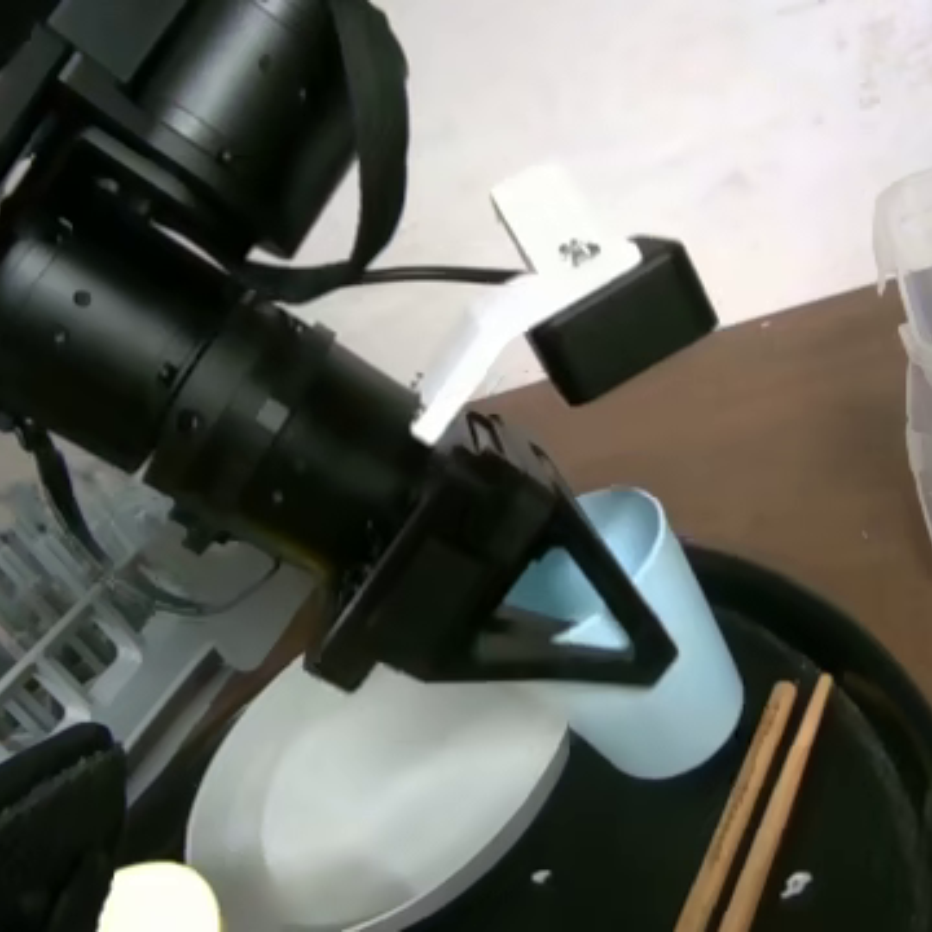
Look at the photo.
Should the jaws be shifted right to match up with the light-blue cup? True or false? True
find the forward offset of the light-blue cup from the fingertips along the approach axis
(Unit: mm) 151 millimetres
